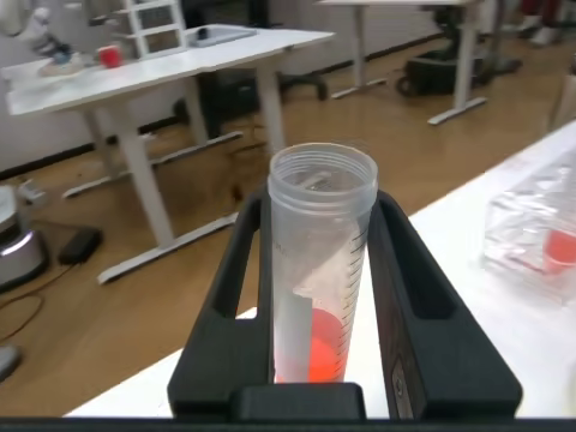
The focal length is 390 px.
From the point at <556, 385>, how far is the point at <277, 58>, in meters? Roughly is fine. 1.4
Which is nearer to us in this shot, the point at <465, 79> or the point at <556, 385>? point at <556, 385>
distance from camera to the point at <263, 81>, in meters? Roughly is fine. 1.6
